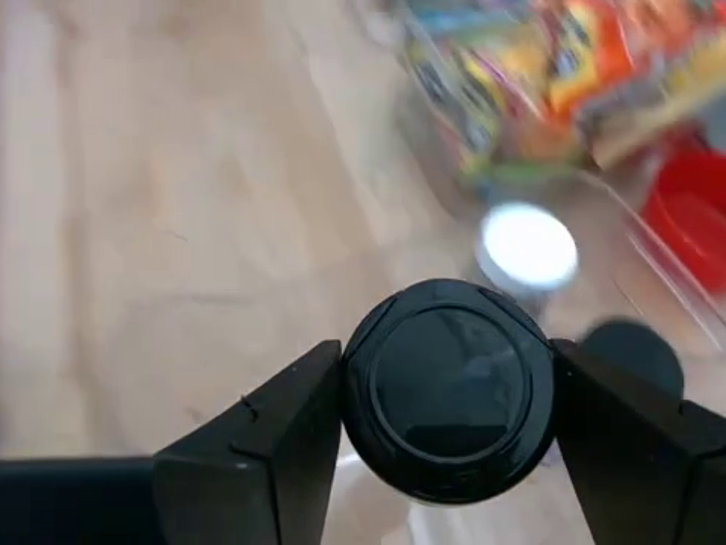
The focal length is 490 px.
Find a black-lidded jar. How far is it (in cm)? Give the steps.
Location: (446, 385)
Edges: (448, 279), (448, 503)
Apparent size = 503 − 279 = 224 px
Actual size ≈ 4.1 cm
Distance from the camera = focal length × actual size ÷ apparent size = 490 × 4.1 ÷ 224 = 9.0 cm
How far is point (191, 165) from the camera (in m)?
0.367
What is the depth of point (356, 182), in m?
0.381
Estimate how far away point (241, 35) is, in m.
0.450
